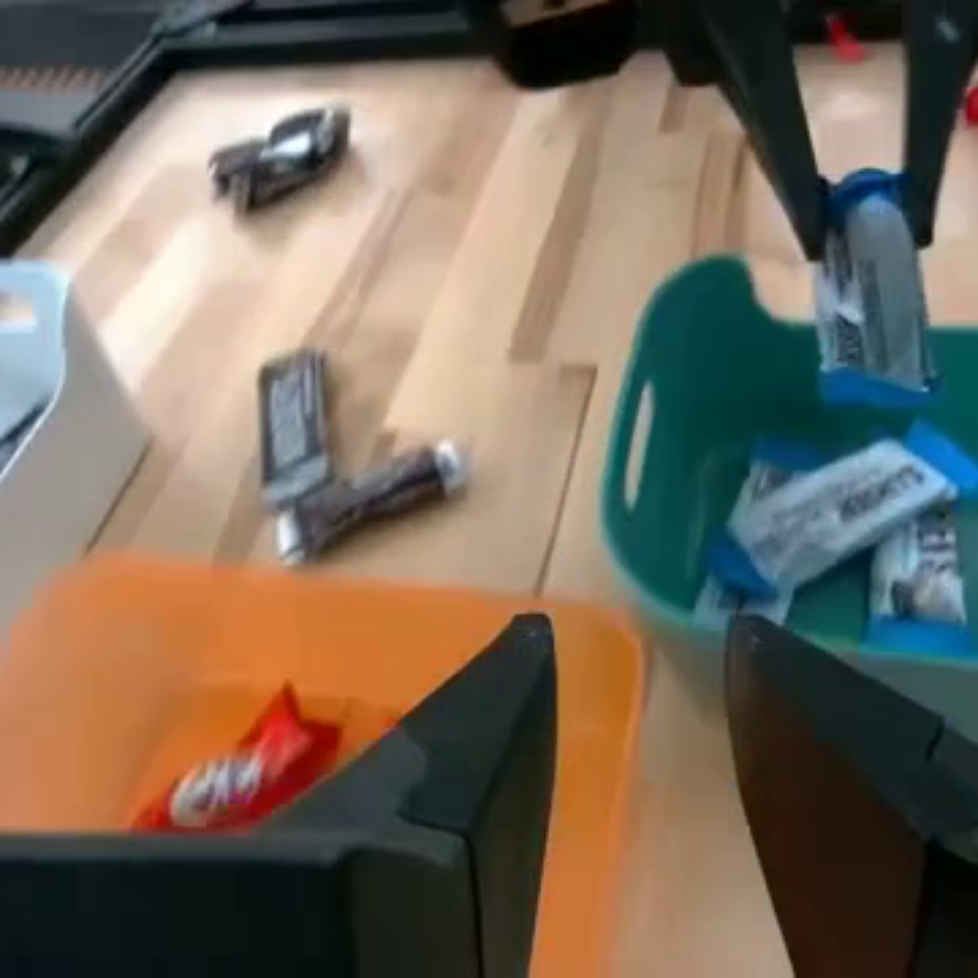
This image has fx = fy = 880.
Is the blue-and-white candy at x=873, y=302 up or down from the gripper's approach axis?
up

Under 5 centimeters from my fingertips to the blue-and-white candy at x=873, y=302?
no

